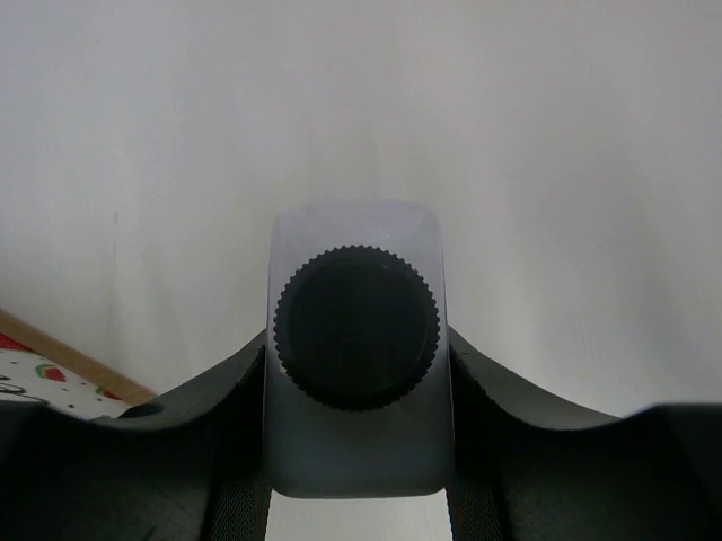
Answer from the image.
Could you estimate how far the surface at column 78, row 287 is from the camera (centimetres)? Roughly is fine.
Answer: Maybe 34 centimetres.
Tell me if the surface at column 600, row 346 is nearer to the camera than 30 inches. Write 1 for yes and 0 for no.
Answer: 1
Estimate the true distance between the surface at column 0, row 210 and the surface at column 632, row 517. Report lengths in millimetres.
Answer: Roughly 455 millimetres.
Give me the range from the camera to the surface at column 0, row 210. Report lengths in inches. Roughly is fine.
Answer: Depth: 14 inches.
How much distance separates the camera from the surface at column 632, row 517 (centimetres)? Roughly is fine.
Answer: It's 4 centimetres away.
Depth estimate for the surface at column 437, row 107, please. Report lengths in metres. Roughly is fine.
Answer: The depth is 0.33 metres.
